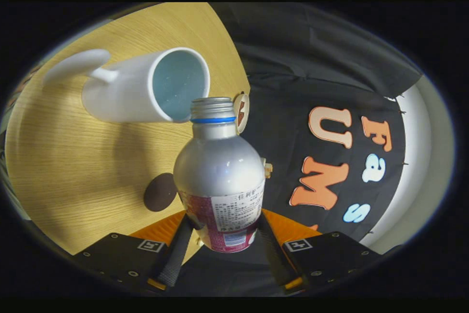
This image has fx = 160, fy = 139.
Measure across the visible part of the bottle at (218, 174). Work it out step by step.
Actual size: about 6.4 cm
Edges: (177, 190), (261, 159)
Apparent size = sqrt((261 - 177)^2 + (190 - 159)^2) = 90 px
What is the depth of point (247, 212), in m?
0.11
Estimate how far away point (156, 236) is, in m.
0.09
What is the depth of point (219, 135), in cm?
9.8
